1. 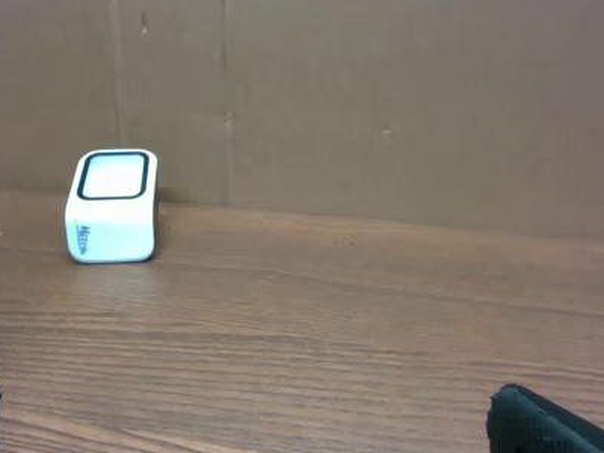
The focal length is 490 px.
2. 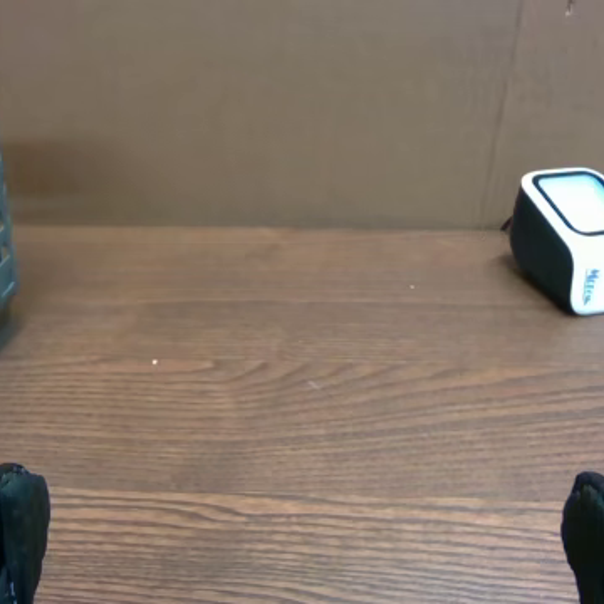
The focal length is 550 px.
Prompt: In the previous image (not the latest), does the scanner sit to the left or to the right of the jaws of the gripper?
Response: Left

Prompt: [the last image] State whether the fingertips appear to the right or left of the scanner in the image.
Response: Left

